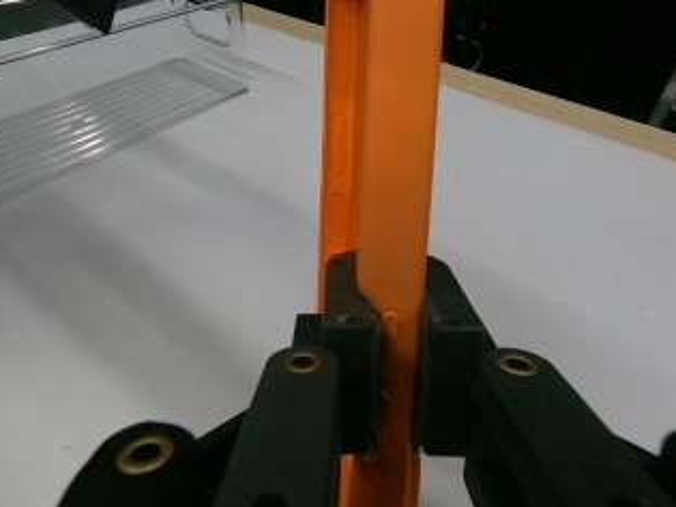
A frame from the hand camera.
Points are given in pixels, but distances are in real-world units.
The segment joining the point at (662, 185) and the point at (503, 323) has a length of 0.17m.
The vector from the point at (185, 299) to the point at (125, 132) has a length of 0.16m.
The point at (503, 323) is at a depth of 0.22m.
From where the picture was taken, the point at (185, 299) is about 0.22m away.
